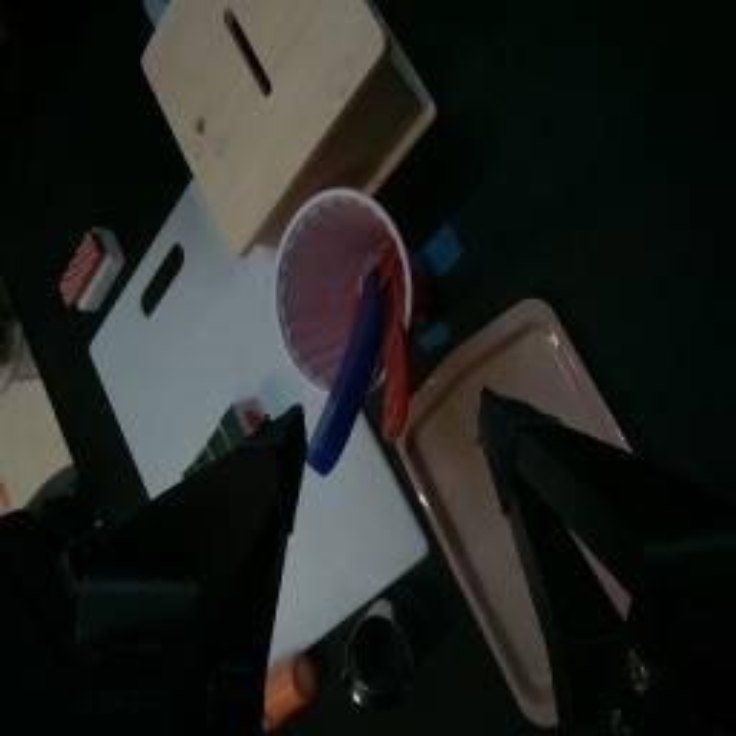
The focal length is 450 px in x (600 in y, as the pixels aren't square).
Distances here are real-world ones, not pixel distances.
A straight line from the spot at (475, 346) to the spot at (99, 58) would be forty-nine centimetres long.
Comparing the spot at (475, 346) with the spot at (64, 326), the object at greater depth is the spot at (64, 326).
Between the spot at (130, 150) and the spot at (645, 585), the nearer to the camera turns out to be the spot at (645, 585).
